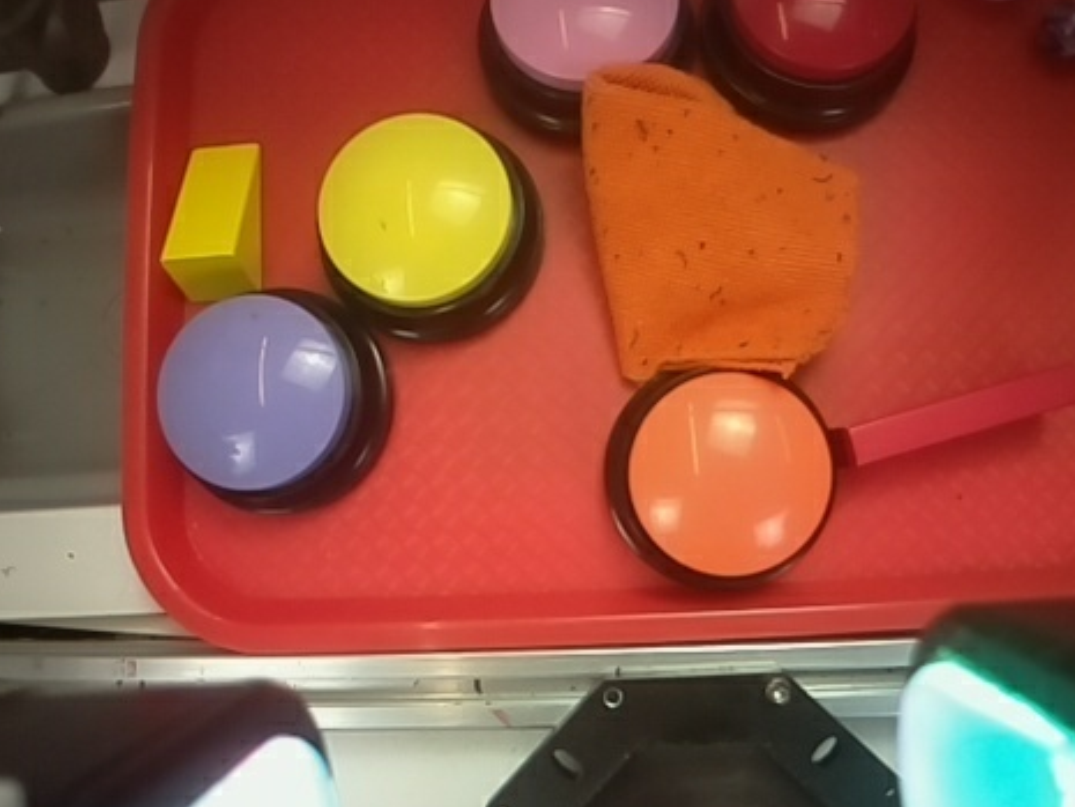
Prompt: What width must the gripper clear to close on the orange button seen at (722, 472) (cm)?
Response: roughly 8.2 cm

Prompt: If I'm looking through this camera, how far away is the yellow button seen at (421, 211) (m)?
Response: About 0.265 m from the camera.

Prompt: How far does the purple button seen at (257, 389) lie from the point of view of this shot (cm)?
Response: About 26.3 cm from the camera.

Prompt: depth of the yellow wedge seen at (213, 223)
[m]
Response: Roughly 0.282 m.

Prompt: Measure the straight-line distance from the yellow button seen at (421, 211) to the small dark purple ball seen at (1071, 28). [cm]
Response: Close to 27.4 cm.

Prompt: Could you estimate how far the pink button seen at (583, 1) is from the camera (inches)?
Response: Its depth is about 10.9 in.

